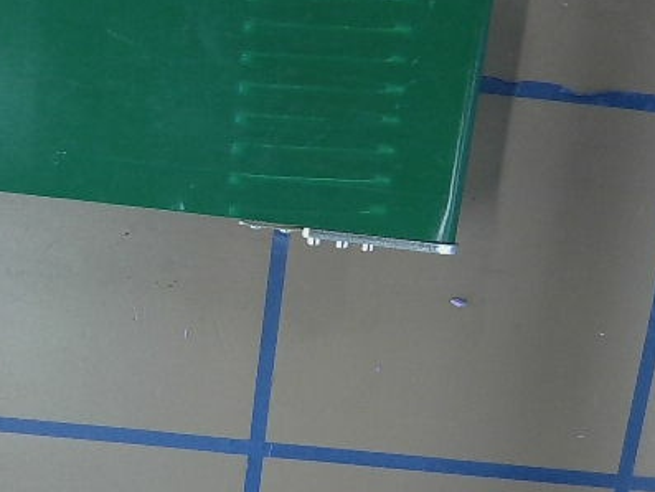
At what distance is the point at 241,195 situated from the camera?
1.246 ft

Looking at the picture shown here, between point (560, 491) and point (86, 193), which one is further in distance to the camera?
point (560, 491)

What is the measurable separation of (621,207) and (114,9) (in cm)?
31.3

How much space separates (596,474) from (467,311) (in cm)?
14.1

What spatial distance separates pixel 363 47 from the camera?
14.76 inches

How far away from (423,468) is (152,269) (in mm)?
214

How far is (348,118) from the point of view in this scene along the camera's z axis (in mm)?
379

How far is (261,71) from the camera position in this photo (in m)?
0.374

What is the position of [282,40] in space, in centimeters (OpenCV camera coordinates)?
(-2.2, -10.0, 37.2)

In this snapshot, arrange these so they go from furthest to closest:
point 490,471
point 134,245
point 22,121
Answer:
1. point 490,471
2. point 134,245
3. point 22,121

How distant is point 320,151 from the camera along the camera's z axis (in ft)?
1.248

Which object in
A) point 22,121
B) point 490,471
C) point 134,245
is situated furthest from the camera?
point 490,471

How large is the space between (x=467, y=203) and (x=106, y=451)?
0.274 meters

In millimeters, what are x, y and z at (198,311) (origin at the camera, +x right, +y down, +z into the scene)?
(-79, 40, 465)

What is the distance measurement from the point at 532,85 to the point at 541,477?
0.249 meters

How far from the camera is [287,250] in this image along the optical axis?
462 millimetres

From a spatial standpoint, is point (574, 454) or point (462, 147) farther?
point (574, 454)

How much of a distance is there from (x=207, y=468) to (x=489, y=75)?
11.72 inches

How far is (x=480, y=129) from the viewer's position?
1.499ft

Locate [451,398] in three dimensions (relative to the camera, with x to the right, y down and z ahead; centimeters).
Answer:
(7.8, 9.6, 48.6)

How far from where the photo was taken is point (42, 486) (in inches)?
18.84

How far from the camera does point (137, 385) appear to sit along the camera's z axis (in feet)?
1.545

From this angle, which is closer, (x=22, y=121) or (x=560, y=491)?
(x=22, y=121)
